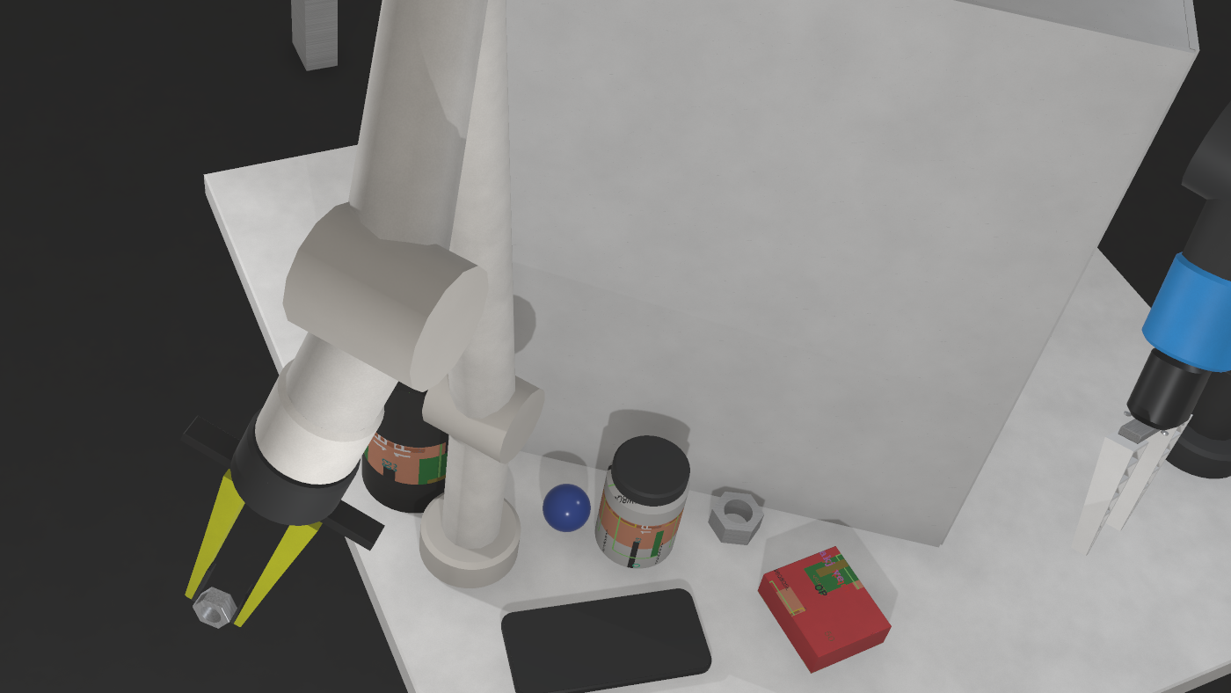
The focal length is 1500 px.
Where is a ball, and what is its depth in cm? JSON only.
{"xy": [566, 507], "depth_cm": 122.0}
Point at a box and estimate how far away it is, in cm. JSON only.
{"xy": [823, 609], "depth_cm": 119.9}
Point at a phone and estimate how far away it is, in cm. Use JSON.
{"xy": [606, 643], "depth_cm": 117.4}
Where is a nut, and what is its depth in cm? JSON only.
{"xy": [214, 608], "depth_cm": 82.0}
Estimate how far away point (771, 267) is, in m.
1.088
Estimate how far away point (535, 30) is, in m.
0.974
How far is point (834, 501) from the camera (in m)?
1.269
